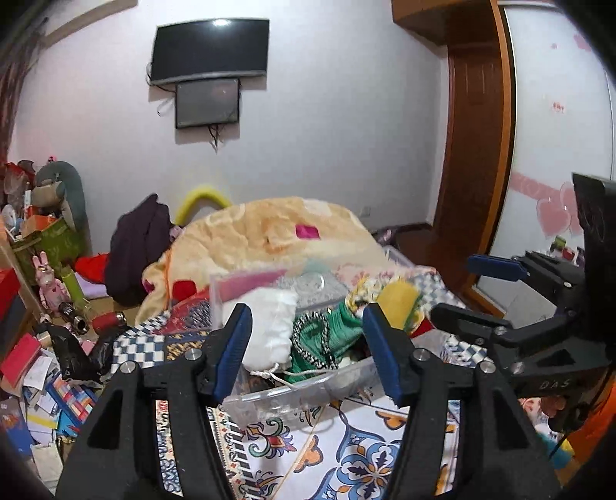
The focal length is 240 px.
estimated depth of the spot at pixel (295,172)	62.3 in.
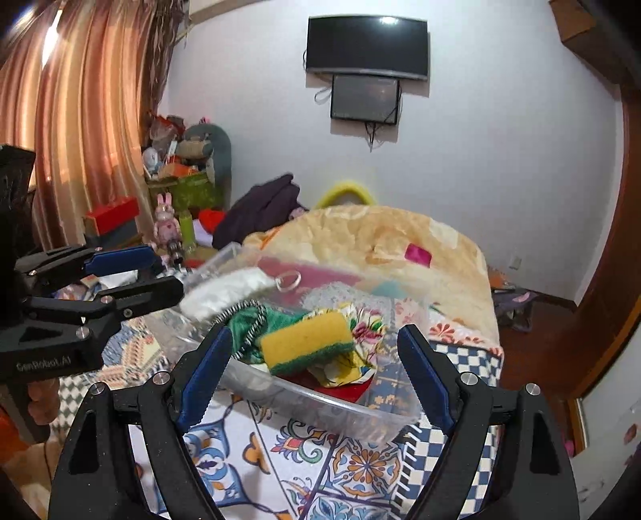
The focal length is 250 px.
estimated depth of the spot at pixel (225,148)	60.7 in.
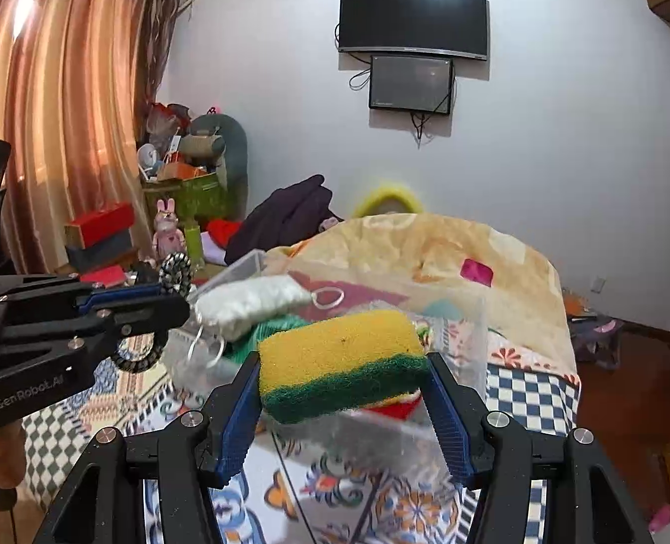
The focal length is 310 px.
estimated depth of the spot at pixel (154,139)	64.7 in.
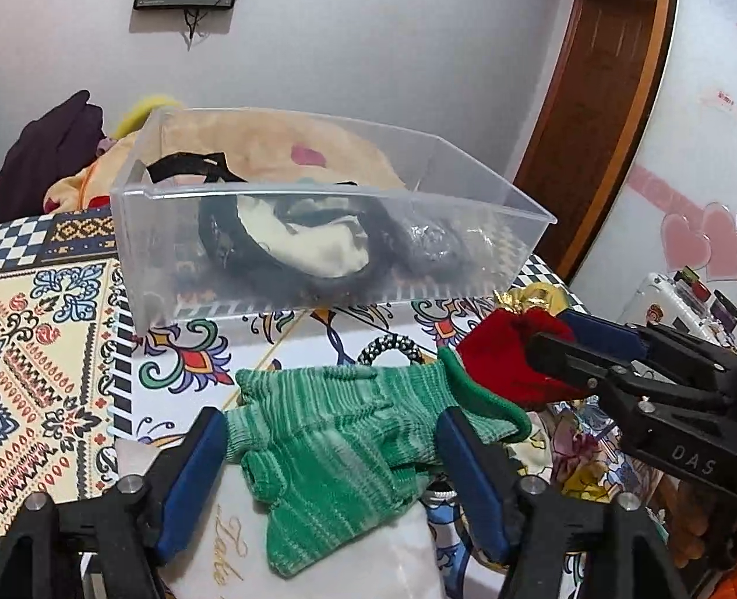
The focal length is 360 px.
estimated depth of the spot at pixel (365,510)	3.5 in.
